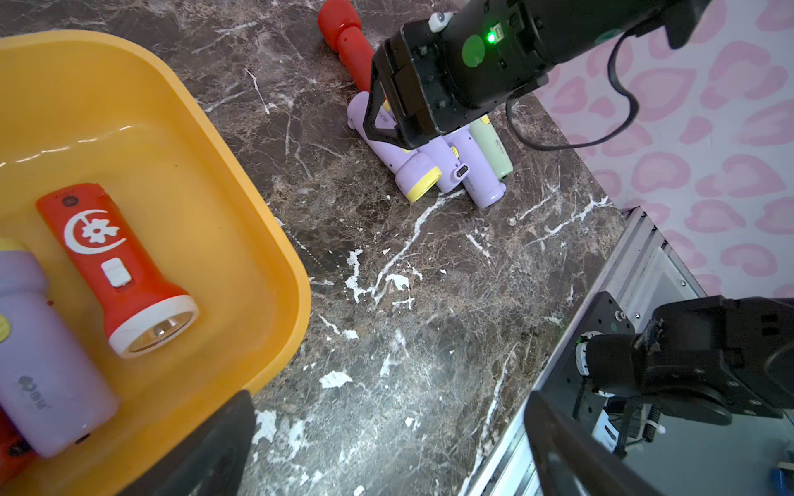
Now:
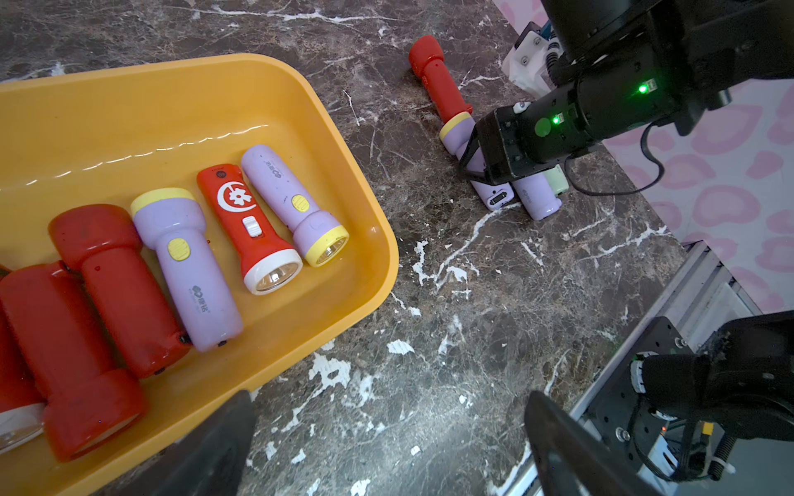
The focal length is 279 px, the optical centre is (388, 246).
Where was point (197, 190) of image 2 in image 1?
[39, 226]
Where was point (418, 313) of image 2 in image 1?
[355, 335]
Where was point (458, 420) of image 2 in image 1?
[405, 446]
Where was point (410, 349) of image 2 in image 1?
[347, 379]
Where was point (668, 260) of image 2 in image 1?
[609, 231]
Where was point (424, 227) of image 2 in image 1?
[357, 233]
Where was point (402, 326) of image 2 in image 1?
[336, 355]
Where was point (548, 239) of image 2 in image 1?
[495, 227]
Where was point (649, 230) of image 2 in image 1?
[592, 202]
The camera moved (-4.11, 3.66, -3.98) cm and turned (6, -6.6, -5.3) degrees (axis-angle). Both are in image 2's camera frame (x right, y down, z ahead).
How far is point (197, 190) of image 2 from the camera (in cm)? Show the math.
Same point in image 1: (39, 226)
Lens distortion: small
Corrected for the turn = (39, 226) rotated by (-6, 6.6, 5.3) degrees = (115, 229)
Disparity in x = 115 - 197 = -82 px
Pixels from centre = 115 - 388 = -273 px
Depth = (focal length * move right - pixels from centre * move ahead) / disparity = (279 * (-4.11) - (-273) * (-3.98)) / (-82) = (-1146.69 - 1086.54) / (-82) = -2233.23 / (-82) = 27.2 cm
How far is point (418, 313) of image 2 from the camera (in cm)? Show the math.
Same point in image 1: (355, 335)
Lens distortion: small
Corrected for the turn = (355, 335) rotated by (-6, 6.6, 5.3) degrees = (377, 365)
Disparity in y = 365 - 313 = 52 px
Pixels from centre = 365 - 246 = 119 px
Depth = (focal length * move down - pixels from centre * move ahead) / disparity = (279 * 3.66 - 119 * (-3.98)) / 52 = (1021.14 - (-473.62)) / 52 = 1494.76 / 52 = 28.7 cm
